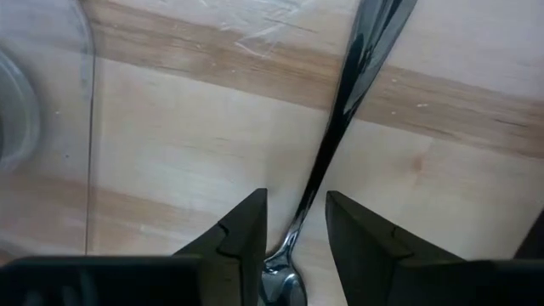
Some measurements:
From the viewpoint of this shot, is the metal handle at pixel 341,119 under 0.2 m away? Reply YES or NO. YES
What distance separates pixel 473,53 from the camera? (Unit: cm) 9.3
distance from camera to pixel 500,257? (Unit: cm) 11.7
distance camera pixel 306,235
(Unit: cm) 11.9
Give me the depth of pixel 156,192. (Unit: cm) 11.6
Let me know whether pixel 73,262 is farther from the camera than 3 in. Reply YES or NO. NO
